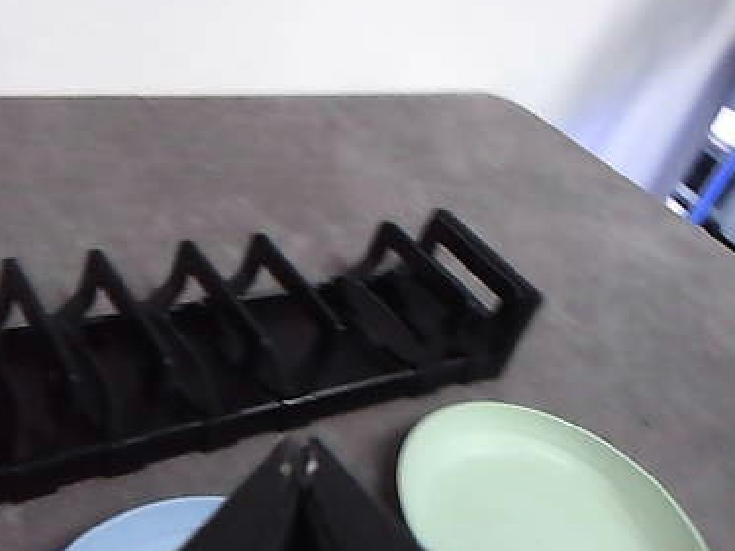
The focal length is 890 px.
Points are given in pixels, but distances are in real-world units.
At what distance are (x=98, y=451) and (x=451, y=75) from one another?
0.822 meters

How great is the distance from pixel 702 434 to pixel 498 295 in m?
0.202

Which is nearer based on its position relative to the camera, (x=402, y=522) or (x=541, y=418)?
(x=402, y=522)

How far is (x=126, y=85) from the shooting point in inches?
33.97

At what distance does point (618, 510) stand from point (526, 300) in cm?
15.3

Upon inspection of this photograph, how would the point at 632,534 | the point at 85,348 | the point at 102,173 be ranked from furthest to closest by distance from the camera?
1. the point at 102,173
2. the point at 632,534
3. the point at 85,348

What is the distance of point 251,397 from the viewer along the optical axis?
0.535 m

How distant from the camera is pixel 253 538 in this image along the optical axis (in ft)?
0.317

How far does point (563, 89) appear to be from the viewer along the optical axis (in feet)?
4.420

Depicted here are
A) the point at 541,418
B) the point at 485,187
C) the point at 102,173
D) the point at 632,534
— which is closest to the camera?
the point at 632,534

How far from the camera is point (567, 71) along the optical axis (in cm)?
132.4

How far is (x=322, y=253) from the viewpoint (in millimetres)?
745

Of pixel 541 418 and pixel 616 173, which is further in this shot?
pixel 616 173

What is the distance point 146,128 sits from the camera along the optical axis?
818 mm

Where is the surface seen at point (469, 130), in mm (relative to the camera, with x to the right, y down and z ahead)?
(121, -173, 1077)

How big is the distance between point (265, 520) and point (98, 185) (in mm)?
655

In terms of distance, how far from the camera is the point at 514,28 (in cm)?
118.3

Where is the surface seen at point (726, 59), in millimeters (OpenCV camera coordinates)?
(616, -372, 1604)

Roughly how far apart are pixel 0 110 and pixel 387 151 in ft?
1.285

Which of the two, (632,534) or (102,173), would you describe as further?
(102,173)

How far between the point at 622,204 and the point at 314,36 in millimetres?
396

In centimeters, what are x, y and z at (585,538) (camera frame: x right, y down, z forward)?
(13.6, 16.5, 56.9)

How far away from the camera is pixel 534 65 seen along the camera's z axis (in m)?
1.260
